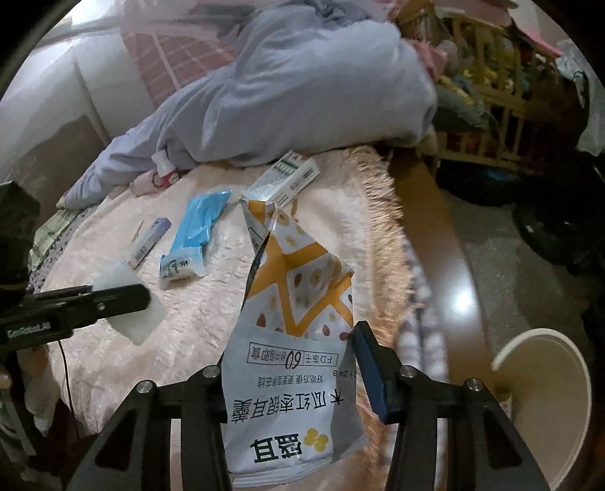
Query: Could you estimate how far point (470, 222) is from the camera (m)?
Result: approximately 0.773 m
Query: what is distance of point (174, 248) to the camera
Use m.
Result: approximately 0.314 m
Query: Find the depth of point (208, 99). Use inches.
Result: approximately 12.3 in
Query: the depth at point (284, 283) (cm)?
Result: approximately 9.1 cm
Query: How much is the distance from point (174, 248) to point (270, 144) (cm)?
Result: approximately 20.8 cm
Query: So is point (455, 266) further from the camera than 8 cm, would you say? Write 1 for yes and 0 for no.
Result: 1
